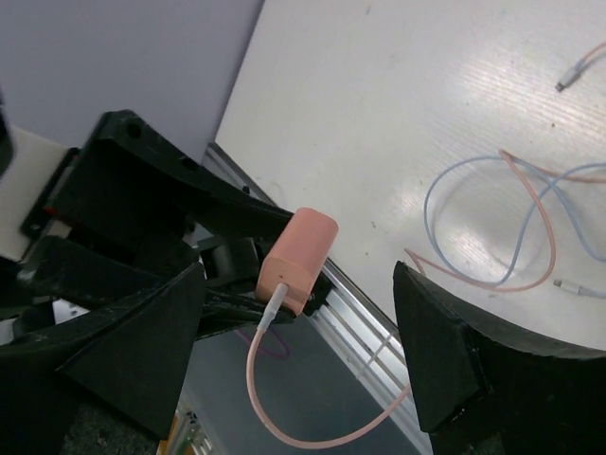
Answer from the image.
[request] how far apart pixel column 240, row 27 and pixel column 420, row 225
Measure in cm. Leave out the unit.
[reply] 46.5
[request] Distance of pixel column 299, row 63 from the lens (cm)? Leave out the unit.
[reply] 57.0
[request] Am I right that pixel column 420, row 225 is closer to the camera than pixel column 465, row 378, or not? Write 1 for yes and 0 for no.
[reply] 0
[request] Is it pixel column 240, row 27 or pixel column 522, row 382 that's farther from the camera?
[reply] pixel column 240, row 27
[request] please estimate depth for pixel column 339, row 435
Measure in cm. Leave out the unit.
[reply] 53.4
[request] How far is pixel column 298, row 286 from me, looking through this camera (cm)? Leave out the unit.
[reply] 18.4
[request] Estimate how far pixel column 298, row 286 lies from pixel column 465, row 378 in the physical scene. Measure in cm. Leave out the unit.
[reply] 11.5
